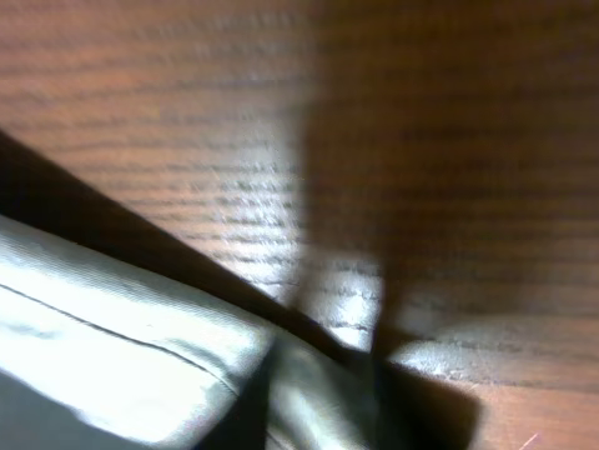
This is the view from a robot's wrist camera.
| further back: point (247, 300) or point (286, 113) | point (247, 300) |
| point (219, 238) vs point (552, 184) closest | point (552, 184) |
| distance camera to point (197, 83) (cm) | 7.7 |
| point (55, 301) camera depth (cm) | 10.2 |
| spatial distance point (474, 336) to point (197, 83) (cm) | 7.7 |
| range point (247, 300) to point (219, 238) (cm) | 1.7 |
| straight-line distance point (552, 184) to point (55, 301) (cm) | 11.3 |
